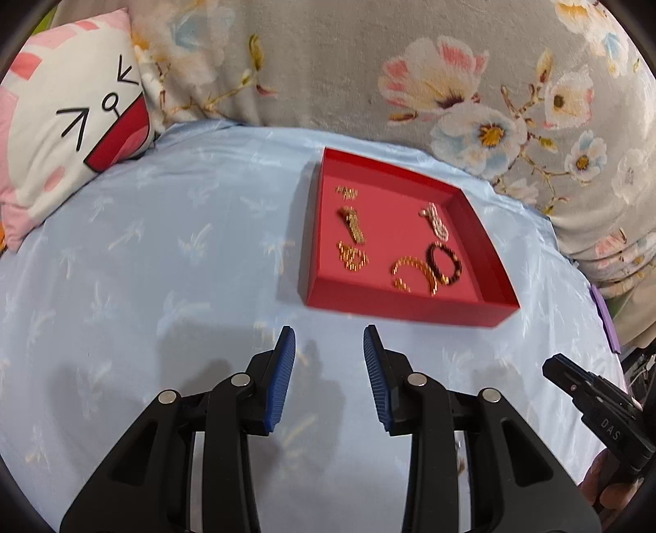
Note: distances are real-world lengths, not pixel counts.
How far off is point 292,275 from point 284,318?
48mm

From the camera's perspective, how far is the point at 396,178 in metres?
0.373

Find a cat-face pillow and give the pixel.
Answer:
(70,131)

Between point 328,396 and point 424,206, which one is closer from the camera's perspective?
point 328,396

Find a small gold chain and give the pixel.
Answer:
(347, 192)

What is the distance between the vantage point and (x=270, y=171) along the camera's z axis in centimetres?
34.1

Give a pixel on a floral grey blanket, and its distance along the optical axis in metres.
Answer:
(369, 62), 0.313 metres

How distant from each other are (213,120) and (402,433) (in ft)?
1.728

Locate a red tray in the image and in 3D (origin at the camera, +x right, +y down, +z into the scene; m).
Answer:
[402, 306], at (0.066, 0.035, 0.215)

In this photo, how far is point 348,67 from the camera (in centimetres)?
32.6

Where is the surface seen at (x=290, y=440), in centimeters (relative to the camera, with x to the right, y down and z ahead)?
(-2.6, 12.1, 14.4)

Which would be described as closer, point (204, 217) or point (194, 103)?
point (204, 217)

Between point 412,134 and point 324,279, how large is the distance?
40.4 cm

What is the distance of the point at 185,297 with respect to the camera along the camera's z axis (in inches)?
7.59

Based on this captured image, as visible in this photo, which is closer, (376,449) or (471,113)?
(376,449)

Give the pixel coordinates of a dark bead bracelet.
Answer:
(445, 263)

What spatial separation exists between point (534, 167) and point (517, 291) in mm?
359

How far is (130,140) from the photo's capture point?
0.991 ft

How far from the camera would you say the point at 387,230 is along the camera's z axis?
324 millimetres

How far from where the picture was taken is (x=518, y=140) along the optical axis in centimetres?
37.7

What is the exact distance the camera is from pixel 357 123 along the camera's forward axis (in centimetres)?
42.7

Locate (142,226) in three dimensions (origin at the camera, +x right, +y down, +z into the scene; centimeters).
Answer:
(-20.9, -4.4, 22.5)

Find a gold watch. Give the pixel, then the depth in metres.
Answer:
(353, 224), 0.303 metres
